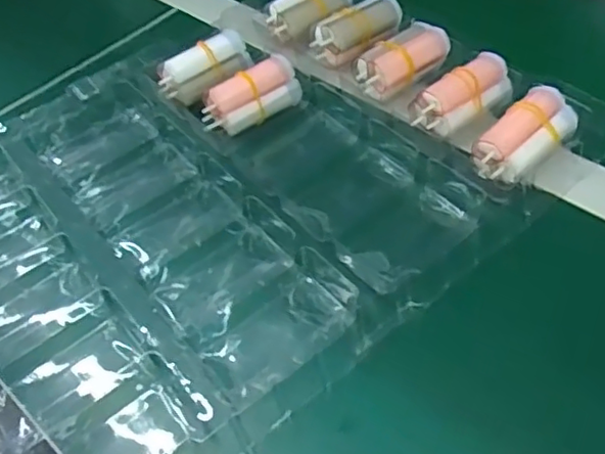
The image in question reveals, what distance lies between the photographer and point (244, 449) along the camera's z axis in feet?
0.97

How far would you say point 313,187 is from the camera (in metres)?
0.40

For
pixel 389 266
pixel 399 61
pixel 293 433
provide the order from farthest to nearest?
1. pixel 399 61
2. pixel 389 266
3. pixel 293 433

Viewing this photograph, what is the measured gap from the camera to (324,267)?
35.7 centimetres

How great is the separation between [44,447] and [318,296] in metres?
0.15

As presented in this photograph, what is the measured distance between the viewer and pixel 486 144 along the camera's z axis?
1.215ft

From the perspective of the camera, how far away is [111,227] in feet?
1.25

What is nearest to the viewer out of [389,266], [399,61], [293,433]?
[293,433]

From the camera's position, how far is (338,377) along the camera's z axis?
31.7 cm

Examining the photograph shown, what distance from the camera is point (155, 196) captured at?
15.71 inches

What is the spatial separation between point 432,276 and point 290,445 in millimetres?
117

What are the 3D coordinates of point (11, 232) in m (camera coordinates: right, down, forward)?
(-0.175, 0.003, 0.382)

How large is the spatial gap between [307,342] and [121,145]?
199 millimetres

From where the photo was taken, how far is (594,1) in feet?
3.75

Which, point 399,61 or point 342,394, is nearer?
point 342,394

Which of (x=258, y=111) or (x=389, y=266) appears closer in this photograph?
(x=389, y=266)

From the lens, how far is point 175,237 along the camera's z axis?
0.38 meters

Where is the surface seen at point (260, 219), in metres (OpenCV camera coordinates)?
(-0.025, -0.005, 0.379)

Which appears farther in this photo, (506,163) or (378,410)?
(506,163)

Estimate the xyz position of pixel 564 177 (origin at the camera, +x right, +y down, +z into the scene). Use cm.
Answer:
(15.8, -3.0, 38.1)

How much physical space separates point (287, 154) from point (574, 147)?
0.591 ft

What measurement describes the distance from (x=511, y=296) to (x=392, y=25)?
0.23 meters

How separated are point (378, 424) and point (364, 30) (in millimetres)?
279
